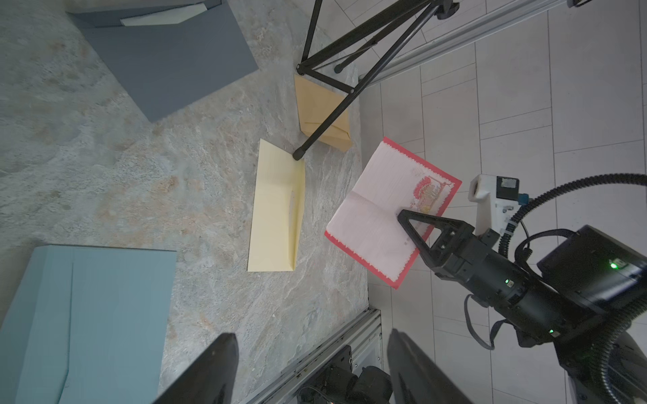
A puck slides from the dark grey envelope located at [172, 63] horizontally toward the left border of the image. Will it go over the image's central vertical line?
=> no
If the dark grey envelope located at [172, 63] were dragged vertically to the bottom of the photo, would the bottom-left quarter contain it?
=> yes
